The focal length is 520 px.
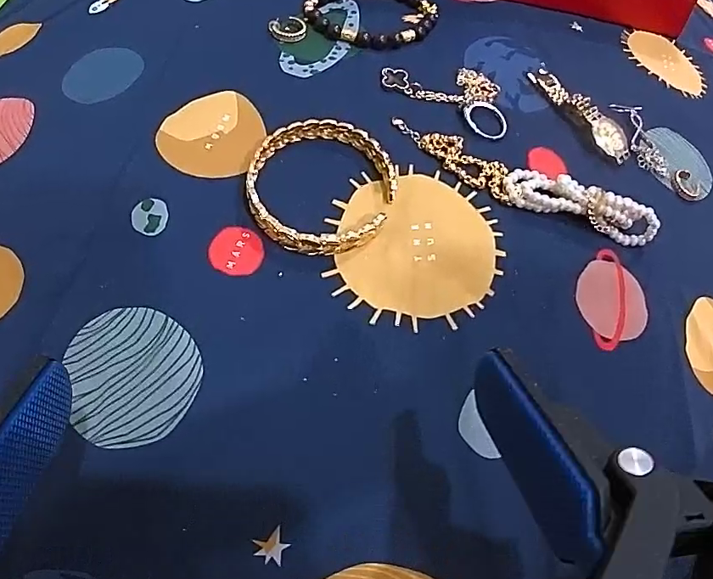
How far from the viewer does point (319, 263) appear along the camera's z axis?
0.18 meters

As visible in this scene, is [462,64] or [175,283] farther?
[462,64]

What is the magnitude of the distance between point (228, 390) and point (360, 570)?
0.07 m

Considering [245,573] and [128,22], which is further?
[128,22]

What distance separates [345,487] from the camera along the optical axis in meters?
0.15

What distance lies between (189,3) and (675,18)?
0.32m

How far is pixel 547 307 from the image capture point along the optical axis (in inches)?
7.22

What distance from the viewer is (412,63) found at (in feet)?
0.78

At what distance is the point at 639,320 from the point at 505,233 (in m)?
0.07

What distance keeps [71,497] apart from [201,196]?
0.12m

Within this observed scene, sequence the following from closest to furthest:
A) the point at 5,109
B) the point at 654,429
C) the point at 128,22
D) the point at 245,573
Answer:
the point at 245,573, the point at 654,429, the point at 5,109, the point at 128,22

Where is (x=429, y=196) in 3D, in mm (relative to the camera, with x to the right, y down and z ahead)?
(29, -35, 198)

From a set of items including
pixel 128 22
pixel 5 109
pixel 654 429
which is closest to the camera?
pixel 654 429

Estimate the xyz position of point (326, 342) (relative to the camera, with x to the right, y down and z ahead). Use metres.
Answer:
(-0.009, 0.017, 0.166)

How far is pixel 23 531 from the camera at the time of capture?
121 mm

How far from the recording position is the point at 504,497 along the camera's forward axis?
0.493 ft

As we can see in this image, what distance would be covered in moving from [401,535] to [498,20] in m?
0.26

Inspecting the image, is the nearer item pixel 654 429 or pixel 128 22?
pixel 654 429

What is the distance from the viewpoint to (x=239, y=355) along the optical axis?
6.29 inches

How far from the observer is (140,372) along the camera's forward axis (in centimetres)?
15.1

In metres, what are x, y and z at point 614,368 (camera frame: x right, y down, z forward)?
(0.096, 0.032, 0.175)

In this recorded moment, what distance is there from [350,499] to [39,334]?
0.368ft

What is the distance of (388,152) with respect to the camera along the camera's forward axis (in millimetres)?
207
